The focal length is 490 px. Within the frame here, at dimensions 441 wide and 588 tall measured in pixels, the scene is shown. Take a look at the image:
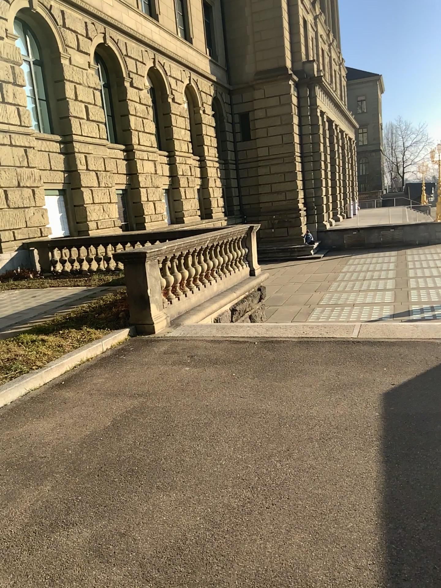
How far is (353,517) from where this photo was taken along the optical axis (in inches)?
91.0

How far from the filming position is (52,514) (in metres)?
2.54

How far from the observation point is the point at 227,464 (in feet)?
9.52

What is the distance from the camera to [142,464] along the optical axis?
298 centimetres

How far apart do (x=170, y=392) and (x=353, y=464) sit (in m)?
1.83

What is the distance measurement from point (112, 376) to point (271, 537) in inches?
115

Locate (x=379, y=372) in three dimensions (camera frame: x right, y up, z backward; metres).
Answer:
(1.35, -0.72, -4.12)

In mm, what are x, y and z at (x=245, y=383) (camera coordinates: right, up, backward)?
(227, -829, -4207)

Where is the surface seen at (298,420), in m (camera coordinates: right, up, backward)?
(0.55, -0.93, -3.40)

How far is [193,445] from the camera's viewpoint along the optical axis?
3.17 m

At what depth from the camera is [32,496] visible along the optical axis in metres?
2.72

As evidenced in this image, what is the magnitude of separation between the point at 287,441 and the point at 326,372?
4.19ft

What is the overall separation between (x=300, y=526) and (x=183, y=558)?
564 millimetres

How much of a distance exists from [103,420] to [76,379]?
136 centimetres

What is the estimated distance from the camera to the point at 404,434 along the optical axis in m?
3.04

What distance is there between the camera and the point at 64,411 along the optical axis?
156 inches

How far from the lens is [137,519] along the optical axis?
95.8 inches
